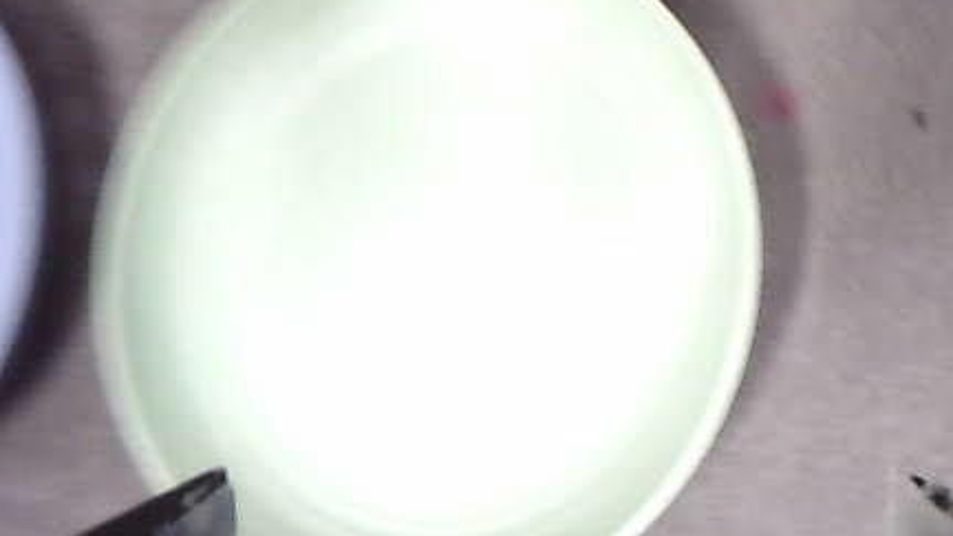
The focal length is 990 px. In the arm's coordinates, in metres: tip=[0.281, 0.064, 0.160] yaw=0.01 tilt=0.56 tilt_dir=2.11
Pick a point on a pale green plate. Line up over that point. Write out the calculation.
Pale green plate: at (429, 241)
Going straight down, the gripper lands at: (737, 453)
Error right in the image: about -0.092 m
Error up in the image: about 0.062 m
Image right, in the arm's axes = (cos(yaw), sin(yaw)) = (cos(0.01), sin(0.01)) = (1.000, 0.010)
Image up, in the arm's axes = (-sin(yaw), cos(yaw)) = (-0.010, 1.000)
Move = error right * image right + error up * image up = -0.092 * (1.000, 0.010) + 0.062 * (-0.010, 1.000) = (-0.093, 0.061) m
Target = tip + move = (0.281, 0.064) + (-0.093, 0.061) = (0.188, 0.125) m
Distance to move = sqrt((-0.093)^2 + 0.061^2) = 0.111 m
Lined up already (within 0.02 m)? 0.111 >= 0.02, so no
